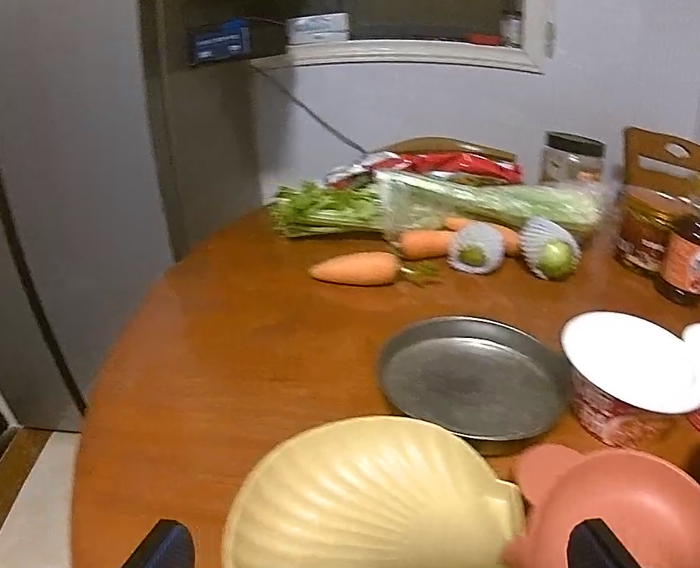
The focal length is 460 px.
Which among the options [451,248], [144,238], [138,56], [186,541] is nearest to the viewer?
[186,541]

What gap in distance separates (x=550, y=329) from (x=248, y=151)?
124.7 cm

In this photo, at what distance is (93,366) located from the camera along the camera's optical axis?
112.0 cm

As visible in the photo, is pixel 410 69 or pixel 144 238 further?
pixel 410 69

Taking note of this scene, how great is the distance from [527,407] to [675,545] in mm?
142

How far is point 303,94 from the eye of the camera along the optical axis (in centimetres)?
139.6

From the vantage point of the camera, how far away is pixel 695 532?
169 millimetres

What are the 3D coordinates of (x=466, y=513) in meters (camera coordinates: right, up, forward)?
(0.061, -0.119, 0.211)

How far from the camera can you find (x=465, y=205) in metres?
0.512

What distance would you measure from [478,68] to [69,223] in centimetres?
122.7

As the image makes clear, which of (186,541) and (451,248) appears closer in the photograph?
(186,541)

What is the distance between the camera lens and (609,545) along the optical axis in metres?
0.076

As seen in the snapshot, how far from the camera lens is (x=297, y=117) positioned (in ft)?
4.685

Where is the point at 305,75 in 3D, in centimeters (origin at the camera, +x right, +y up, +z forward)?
(-14.9, 68.7, 136.4)

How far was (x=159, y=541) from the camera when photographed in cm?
8.3

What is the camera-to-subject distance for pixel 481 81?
1.328 meters

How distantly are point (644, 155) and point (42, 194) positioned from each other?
62.99 inches
